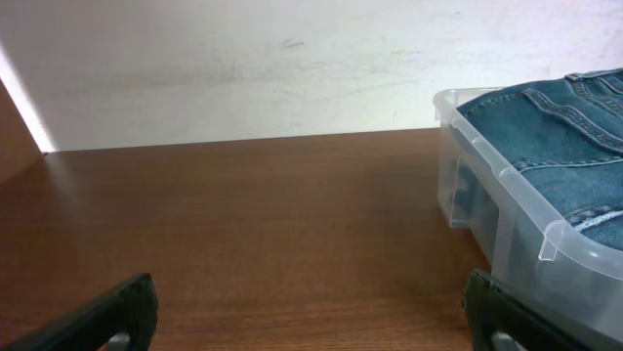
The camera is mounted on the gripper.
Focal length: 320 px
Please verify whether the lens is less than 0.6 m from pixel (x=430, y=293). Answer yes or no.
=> Yes.
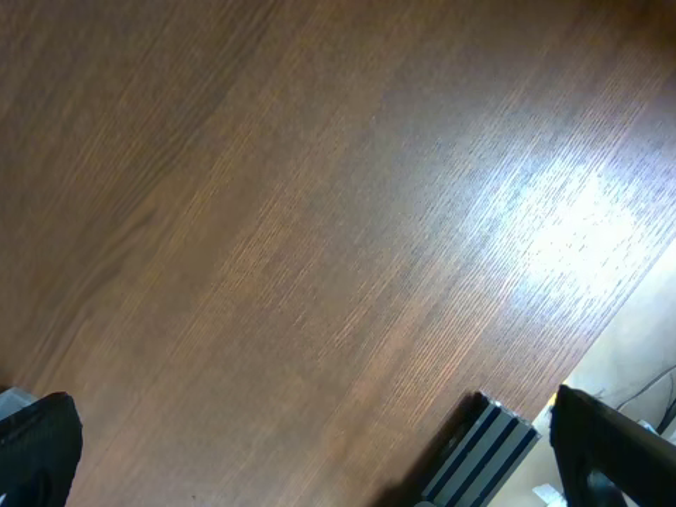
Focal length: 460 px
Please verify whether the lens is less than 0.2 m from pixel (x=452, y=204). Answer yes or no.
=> No.
